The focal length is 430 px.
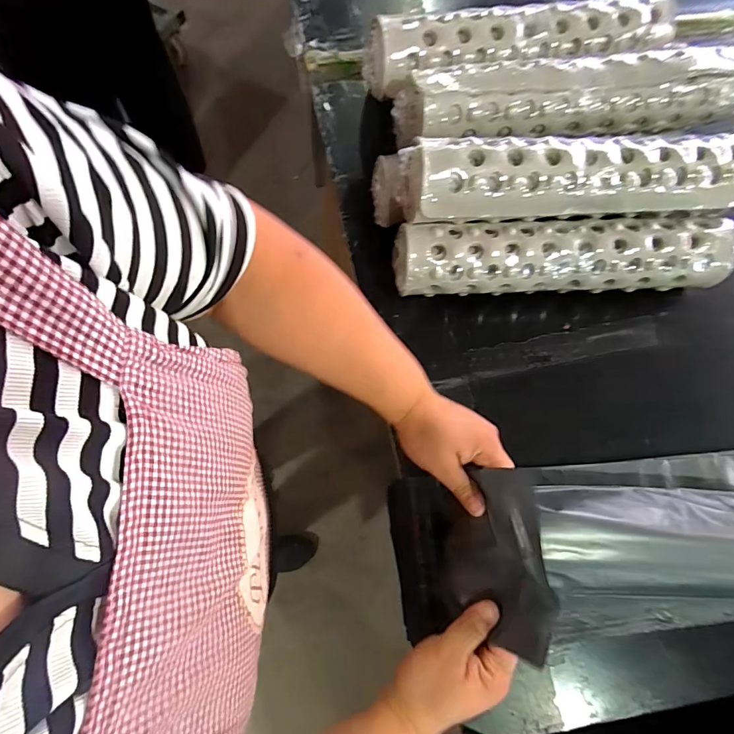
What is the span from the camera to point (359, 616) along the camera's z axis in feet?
3.835

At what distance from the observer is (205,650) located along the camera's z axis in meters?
0.234

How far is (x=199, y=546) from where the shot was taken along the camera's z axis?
0.234 m

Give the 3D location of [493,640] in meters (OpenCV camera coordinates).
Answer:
(0.103, 0.223, 0.344)

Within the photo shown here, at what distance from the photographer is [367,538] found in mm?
1287

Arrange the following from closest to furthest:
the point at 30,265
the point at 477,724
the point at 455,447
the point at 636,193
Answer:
the point at 30,265 < the point at 455,447 < the point at 477,724 < the point at 636,193

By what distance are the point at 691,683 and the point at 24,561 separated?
62.4 cm

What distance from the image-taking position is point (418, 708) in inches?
12.83

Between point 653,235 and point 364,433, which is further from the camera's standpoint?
point 364,433

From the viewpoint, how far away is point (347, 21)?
0.737 m

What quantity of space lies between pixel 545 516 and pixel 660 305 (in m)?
0.383

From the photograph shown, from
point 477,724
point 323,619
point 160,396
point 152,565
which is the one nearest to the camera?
point 152,565

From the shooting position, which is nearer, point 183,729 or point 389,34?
point 183,729

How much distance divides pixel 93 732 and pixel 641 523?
1.476ft

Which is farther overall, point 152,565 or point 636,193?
point 636,193

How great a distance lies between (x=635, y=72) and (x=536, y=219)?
0.187m

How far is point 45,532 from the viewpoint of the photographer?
6.62 inches

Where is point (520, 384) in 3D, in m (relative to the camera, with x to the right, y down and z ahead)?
(0.194, 0.024, 0.557)

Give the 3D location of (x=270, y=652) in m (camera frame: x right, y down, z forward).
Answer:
(-0.264, 0.781, 1.123)

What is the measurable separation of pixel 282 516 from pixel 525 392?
94.3 centimetres

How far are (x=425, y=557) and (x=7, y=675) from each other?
1.235 feet

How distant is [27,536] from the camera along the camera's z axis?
0.163 meters

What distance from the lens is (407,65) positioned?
0.568 m
